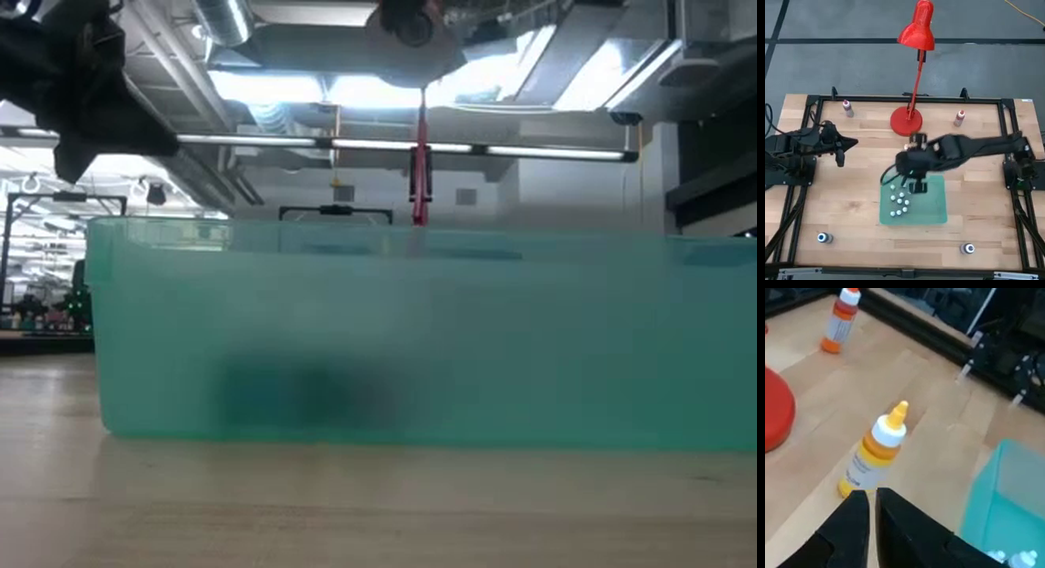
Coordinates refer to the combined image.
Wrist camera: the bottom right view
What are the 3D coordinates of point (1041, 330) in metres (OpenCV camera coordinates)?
(0.214, -0.157, 0.645)

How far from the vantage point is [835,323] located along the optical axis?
1.746ft

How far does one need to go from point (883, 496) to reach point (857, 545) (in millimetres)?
31

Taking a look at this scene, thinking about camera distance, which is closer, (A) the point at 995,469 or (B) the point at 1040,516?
(A) the point at 995,469

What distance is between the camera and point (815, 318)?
0.62 m

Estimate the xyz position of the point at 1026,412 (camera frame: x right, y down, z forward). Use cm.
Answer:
(21.3, -2.7, 70.5)

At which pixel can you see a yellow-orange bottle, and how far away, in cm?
[874,452], 32.0 cm

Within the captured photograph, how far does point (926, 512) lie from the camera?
0.39 metres

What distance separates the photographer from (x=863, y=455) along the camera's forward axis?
32.6 centimetres

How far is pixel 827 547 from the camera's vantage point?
65 millimetres

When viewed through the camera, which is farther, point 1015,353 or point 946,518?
point 1015,353

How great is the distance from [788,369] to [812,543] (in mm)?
442

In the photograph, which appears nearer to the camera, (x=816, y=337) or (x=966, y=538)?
(x=966, y=538)

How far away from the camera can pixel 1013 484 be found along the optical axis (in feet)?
1.54

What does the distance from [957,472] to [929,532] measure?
400 mm

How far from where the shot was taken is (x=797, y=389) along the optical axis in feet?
1.46

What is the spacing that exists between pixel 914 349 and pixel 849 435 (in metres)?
0.33

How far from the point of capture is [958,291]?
3104 millimetres
